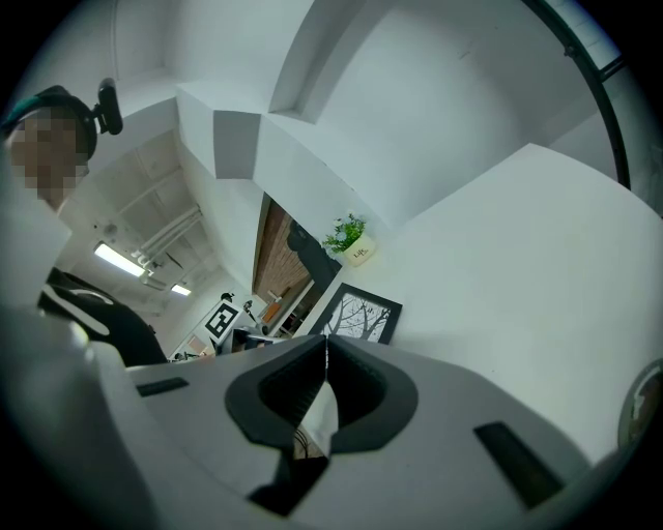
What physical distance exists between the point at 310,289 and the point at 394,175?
3.933ft

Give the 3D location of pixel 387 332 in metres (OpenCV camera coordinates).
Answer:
(0.080, 0.101, 0.203)

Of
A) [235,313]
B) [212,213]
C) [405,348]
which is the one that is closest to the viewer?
[405,348]

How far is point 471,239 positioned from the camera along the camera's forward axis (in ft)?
0.688

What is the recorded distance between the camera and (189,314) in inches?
148.08

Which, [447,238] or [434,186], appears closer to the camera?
[447,238]

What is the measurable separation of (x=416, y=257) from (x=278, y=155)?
0.682 meters

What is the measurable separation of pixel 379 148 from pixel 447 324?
2.129 ft

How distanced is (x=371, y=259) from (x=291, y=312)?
3.448 ft

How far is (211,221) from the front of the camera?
85.16 inches

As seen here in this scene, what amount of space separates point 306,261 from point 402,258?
88.0cm

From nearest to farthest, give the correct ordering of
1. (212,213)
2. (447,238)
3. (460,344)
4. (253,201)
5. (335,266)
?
(460,344) → (447,238) → (335,266) → (253,201) → (212,213)

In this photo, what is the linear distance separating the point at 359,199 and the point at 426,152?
30.8 centimetres

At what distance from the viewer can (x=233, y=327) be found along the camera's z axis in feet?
0.641

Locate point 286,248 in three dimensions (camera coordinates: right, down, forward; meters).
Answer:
(-0.472, -0.133, 1.608)

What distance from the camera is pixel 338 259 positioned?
893 millimetres

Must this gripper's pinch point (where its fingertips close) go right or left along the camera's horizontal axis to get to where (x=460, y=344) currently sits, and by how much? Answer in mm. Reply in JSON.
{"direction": "right", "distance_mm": 142}

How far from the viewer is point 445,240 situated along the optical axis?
10.62 inches

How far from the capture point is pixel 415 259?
0.314 meters

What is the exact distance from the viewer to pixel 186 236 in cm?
266.5

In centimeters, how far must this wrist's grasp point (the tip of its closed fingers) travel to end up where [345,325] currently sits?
12.9

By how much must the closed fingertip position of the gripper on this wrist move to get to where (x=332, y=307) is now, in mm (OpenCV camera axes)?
(8, 23, 142)

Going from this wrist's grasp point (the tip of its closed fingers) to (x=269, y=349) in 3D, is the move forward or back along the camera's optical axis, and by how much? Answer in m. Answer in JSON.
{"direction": "back", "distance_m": 0.024}

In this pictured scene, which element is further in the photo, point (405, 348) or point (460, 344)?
point (405, 348)

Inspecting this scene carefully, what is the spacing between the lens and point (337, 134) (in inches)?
22.48

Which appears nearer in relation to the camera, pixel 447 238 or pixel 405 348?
pixel 405 348

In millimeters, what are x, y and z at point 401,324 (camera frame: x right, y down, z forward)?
(106, 96, 217)
